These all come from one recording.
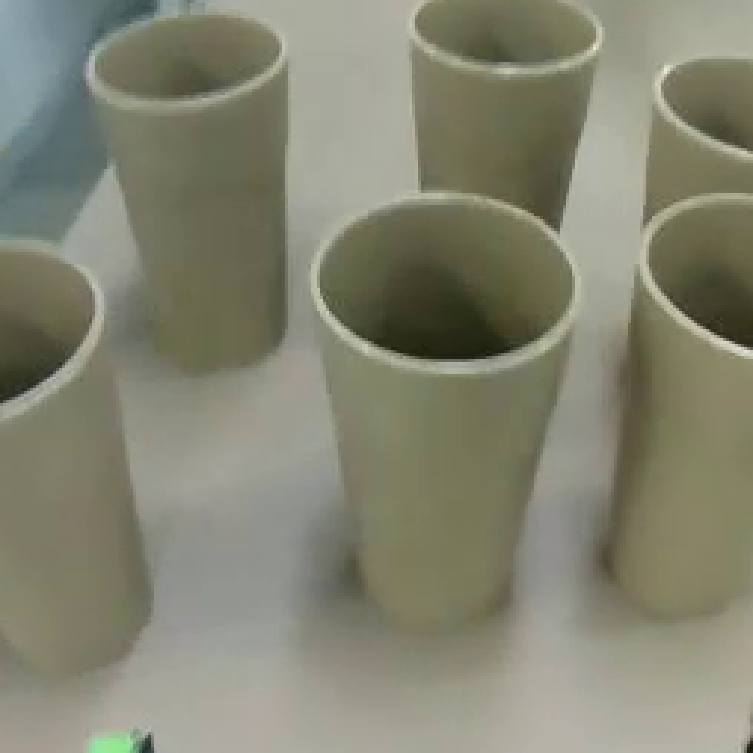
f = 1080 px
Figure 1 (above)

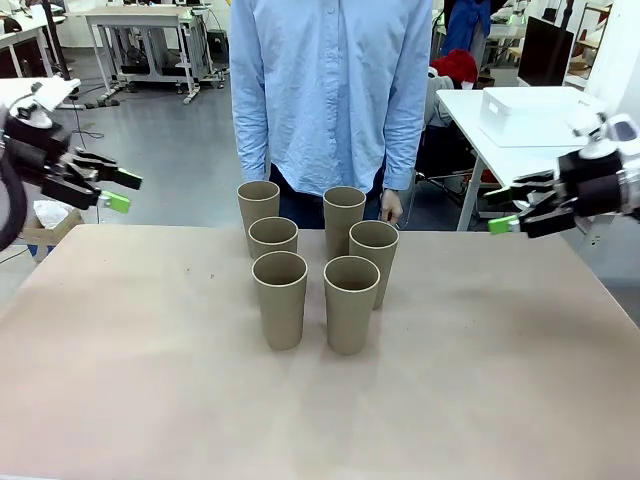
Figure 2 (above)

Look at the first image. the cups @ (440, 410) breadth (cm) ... 7
